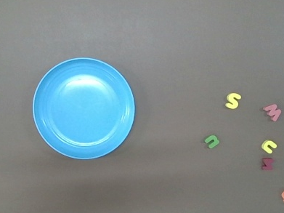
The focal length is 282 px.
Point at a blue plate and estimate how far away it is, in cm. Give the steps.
Pixel: (84, 109)
Edges: (47, 72), (120, 144)
Size in pixels = √((120 − 47)² + (144 − 72)²) = 103 px
Real size ≈ 19.8 cm
Depth = focal length × real size ÷ size in pixels = 282 × 19.8 ÷ 103 = 54.2 cm
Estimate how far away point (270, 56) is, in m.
0.559
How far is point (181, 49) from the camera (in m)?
0.556
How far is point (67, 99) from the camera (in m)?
0.561
